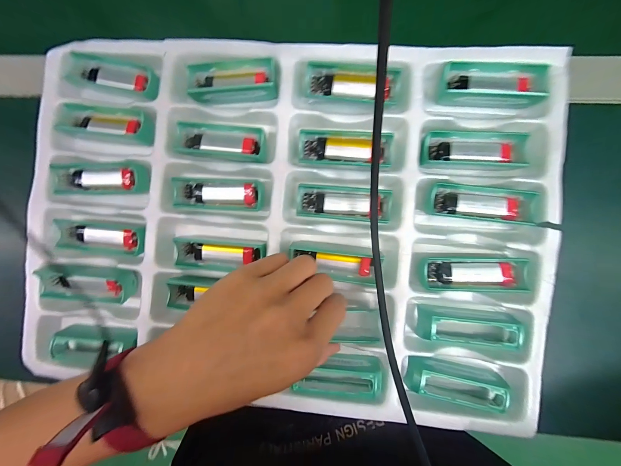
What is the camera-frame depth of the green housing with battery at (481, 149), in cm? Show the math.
Edges: (421, 148), (525, 149)
Physical size across the line of sight ≈ 8.8 cm
Size in the image = √((525 - 421)² + (149 - 148)²) = 104 px
Focal length ≈ 260 px
Depth = focal length · physical size / size in the image = 260 · 8.8 / 104 = 22.0 cm
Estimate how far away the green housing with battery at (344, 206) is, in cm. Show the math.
Edges: (297, 198), (390, 206)
Physical size across the line of sight ≈ 8.1 cm
Size in the image = √((390 - 297)² + (206 - 198)²) = 93 px
Depth = focal length · physical size / size in the image = 260 · 8.1 / 93 = 22.6 cm
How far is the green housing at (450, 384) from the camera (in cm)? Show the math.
Edges: (405, 373), (509, 394)
Physical size across the line of sight ≈ 9.0 cm
Size in the image = √((509 - 405)² + (394 - 373)²) = 106 px
Depth = focal length · physical size / size in the image = 260 · 9.0 / 106 = 22.1 cm
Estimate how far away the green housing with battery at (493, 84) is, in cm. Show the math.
Edges: (439, 83), (549, 87)
Physical size across the line of sight ≈ 9.2 cm
Size in the image = √((549 - 439)² + (87 - 83)²) = 110 px
Depth = focal length · physical size / size in the image = 260 · 9.2 / 110 = 21.7 cm
